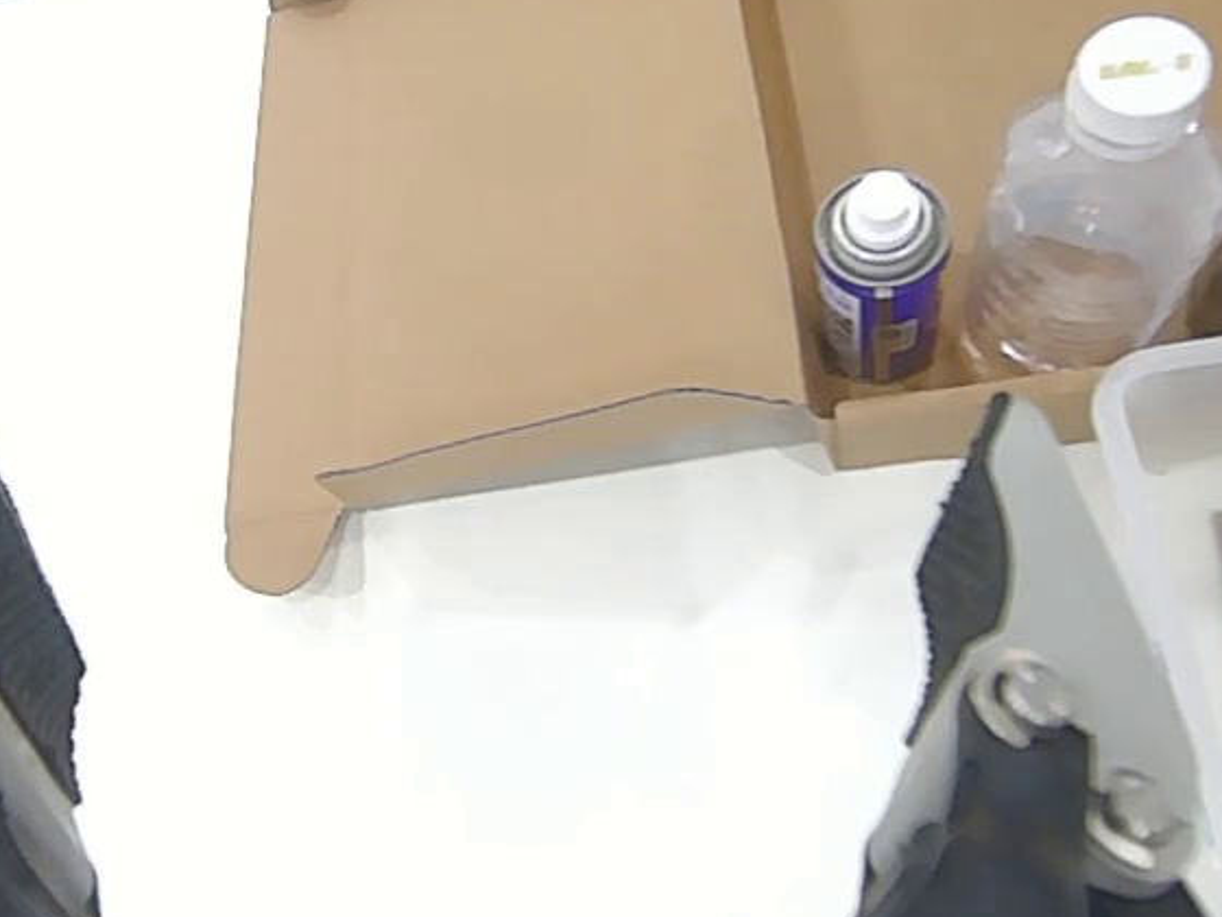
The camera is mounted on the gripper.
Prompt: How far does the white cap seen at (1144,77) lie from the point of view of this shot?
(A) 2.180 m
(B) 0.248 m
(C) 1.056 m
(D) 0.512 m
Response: B

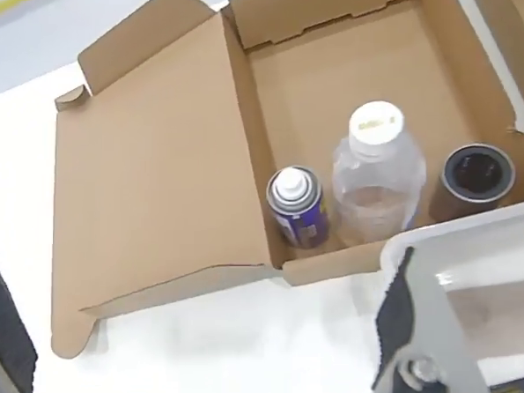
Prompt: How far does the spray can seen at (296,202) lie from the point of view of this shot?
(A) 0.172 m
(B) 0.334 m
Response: B

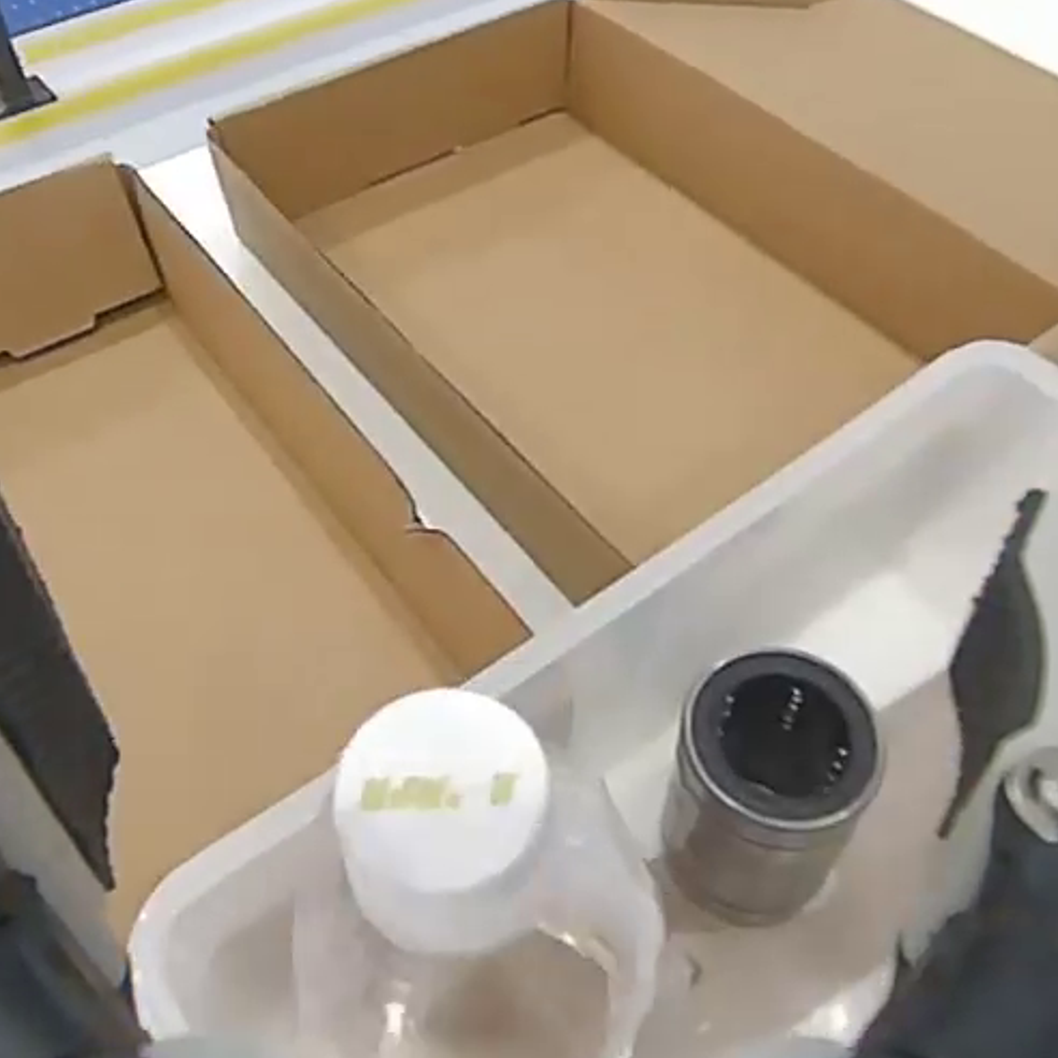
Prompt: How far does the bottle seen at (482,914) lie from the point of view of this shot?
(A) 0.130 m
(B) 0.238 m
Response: A

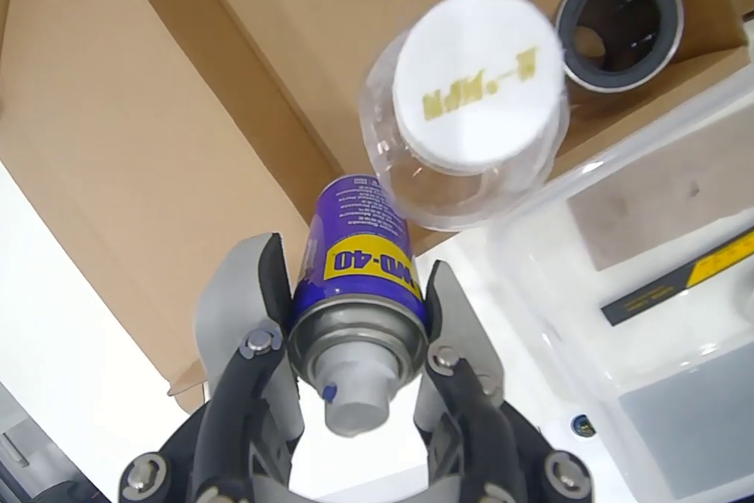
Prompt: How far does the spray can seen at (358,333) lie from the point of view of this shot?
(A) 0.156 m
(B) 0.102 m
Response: B

